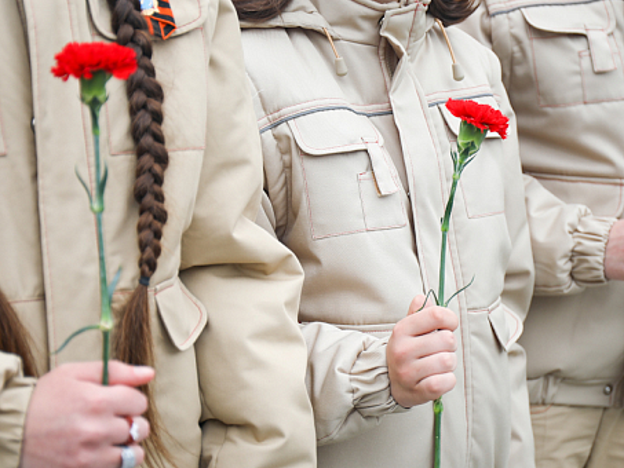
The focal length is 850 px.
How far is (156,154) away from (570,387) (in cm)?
149

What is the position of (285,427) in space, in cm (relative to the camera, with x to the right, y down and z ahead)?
(-4, 32, 140)

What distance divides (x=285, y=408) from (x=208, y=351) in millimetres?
159

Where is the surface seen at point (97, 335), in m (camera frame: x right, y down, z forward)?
(-0.32, 0.15, 1.27)

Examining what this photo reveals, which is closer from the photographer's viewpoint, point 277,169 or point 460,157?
point 460,157

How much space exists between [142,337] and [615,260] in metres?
1.35

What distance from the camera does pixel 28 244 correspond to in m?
1.20

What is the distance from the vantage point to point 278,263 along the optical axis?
1489 mm

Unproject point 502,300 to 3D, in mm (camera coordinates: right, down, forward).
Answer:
(468, 165, 2074)

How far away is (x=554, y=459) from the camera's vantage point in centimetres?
230

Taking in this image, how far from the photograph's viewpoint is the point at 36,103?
1.20m

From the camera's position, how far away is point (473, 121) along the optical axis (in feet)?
3.92

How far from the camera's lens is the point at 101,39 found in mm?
1291

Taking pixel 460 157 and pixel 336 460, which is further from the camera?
pixel 336 460

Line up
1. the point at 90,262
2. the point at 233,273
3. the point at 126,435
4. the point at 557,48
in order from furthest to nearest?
the point at 557,48 → the point at 233,273 → the point at 90,262 → the point at 126,435

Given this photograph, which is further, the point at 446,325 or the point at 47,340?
the point at 446,325

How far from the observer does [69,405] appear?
1.03m

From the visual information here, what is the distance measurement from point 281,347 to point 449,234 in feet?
1.66

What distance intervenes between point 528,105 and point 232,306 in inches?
47.6

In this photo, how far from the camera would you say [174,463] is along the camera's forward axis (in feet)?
4.41

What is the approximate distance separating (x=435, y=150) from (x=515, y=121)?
0.52m

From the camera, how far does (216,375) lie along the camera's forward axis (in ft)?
4.61

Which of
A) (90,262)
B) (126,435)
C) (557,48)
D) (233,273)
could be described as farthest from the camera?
(557,48)
